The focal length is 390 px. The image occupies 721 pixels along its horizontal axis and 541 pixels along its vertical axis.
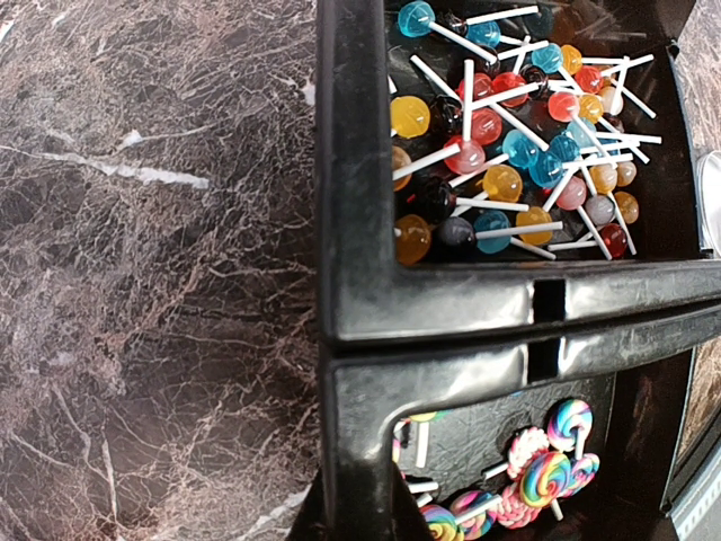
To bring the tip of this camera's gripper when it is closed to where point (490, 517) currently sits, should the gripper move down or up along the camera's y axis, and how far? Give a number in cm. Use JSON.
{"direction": "down", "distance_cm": 5.1}

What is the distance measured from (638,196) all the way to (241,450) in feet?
0.697

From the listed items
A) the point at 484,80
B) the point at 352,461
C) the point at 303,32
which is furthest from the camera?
the point at 303,32

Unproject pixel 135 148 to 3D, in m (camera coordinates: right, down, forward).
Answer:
(-0.090, -0.052, 0.139)

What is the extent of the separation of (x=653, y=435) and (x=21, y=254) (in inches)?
11.81

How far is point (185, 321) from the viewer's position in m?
0.143

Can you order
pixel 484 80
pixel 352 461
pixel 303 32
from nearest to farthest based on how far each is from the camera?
pixel 352 461
pixel 484 80
pixel 303 32

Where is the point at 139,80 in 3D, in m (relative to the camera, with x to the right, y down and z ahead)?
(-0.093, -0.084, 0.138)

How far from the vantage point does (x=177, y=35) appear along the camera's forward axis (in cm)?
14.1

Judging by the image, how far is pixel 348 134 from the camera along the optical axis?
48 mm

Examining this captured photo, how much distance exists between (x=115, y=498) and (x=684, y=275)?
0.224m

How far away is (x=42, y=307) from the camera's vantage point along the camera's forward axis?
0.432ft

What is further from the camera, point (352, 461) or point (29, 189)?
point (29, 189)

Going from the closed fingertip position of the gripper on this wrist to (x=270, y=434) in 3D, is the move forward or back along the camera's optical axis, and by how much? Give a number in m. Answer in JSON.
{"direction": "forward", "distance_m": 0.057}

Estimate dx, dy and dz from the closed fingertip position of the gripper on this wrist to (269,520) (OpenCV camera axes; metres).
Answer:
(-0.039, 0.059, 0.056)

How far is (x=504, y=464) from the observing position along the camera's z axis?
0.139 metres

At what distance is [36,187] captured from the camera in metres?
0.131

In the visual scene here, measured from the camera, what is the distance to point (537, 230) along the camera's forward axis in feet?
0.432

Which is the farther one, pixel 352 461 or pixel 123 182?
pixel 123 182

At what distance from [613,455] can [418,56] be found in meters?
0.206

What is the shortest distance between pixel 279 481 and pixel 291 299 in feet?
0.265

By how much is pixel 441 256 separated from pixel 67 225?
152mm

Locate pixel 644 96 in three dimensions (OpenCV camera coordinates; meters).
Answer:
(0.138, -0.082, 0.131)

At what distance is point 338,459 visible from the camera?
0.050 m

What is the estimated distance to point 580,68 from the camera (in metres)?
0.138

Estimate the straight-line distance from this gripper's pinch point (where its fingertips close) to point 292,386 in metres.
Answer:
0.064
